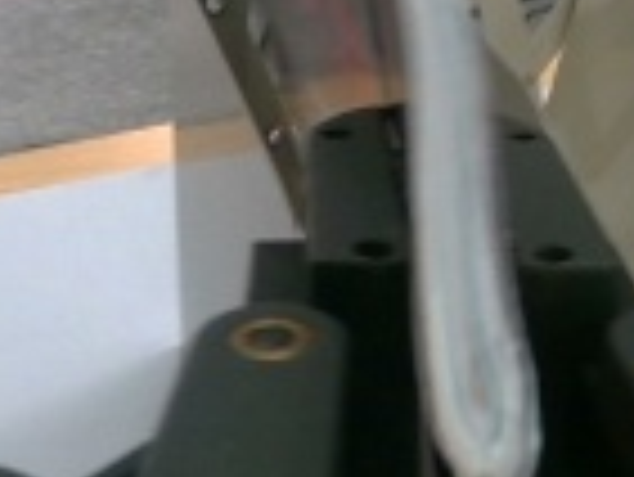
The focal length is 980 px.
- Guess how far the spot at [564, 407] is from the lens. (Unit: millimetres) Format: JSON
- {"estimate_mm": 85}
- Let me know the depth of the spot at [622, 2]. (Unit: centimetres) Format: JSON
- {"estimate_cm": 30.3}
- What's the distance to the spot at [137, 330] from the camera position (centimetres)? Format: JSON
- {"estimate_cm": 38.1}
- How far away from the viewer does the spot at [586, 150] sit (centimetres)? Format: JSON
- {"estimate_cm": 32.6}
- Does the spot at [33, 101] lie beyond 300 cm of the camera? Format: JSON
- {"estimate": false}
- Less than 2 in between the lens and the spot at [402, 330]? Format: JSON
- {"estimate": false}
